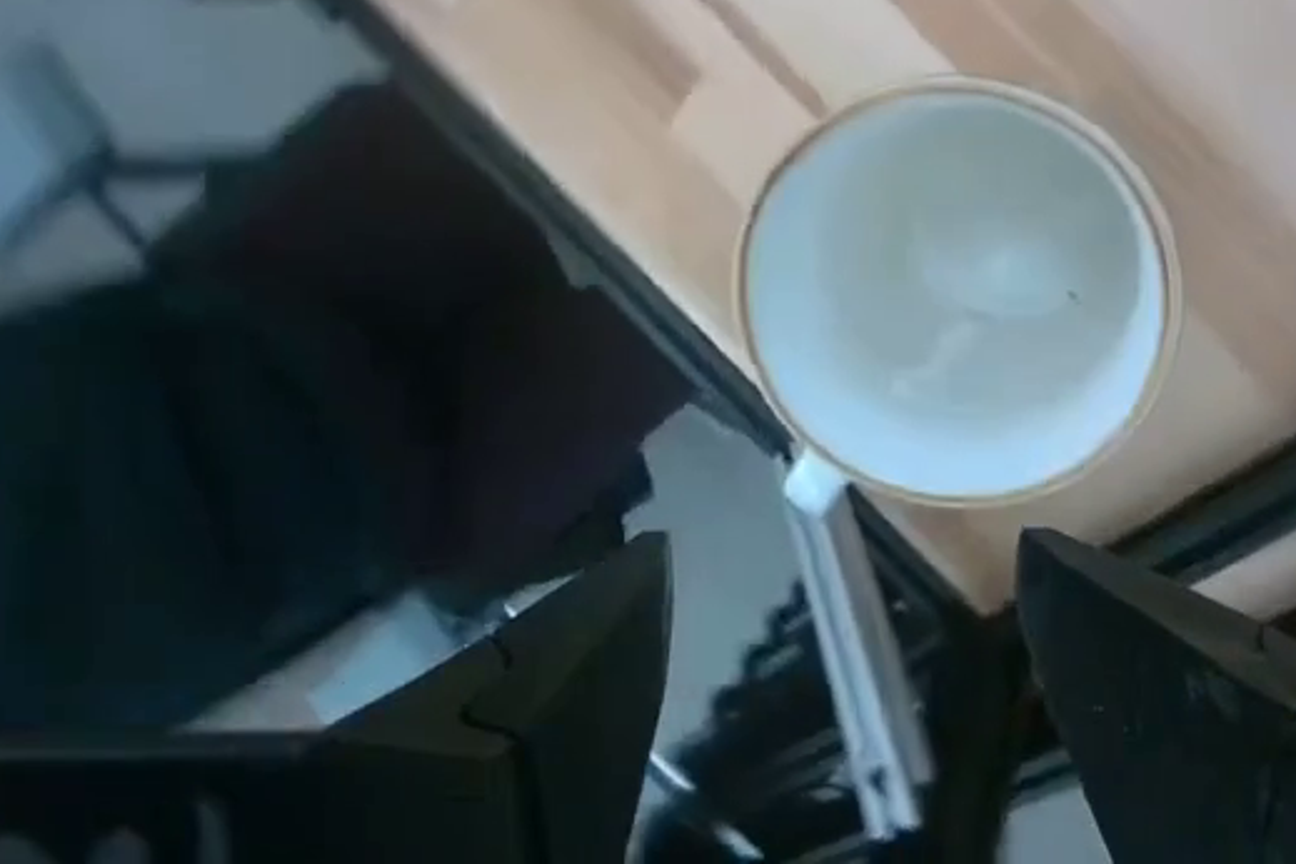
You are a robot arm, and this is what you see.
Does the cream-white ceramic mug located at column 960, row 273 fit in 200 mm of space side to side? True or false? true
Quick one: depth of the cream-white ceramic mug located at column 960, row 273 in mm? Tell me briefly. Around 282 mm.
